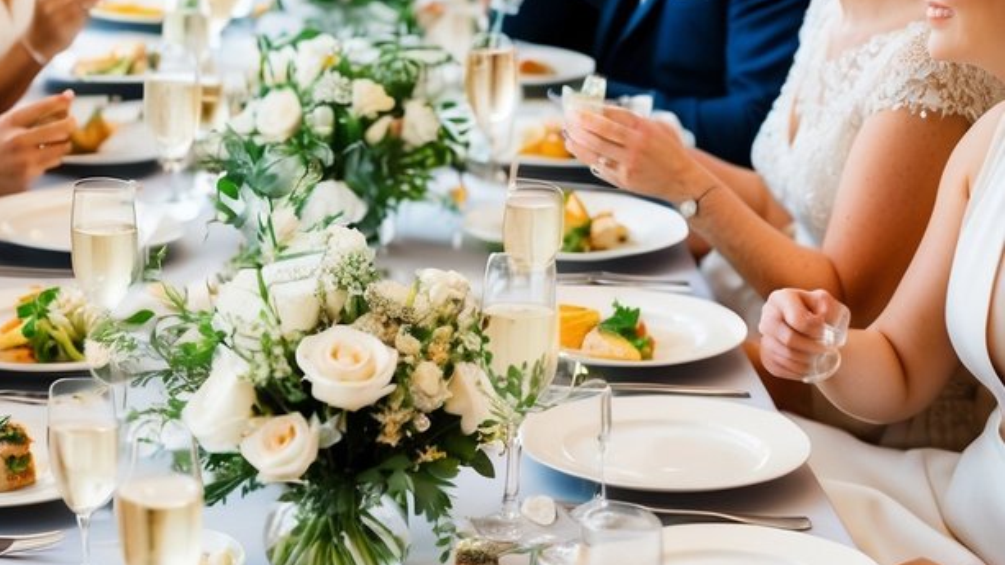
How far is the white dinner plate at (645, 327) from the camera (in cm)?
235.5
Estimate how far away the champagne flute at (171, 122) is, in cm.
258.2
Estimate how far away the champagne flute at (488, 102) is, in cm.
270.5
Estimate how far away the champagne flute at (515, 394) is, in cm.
176.1
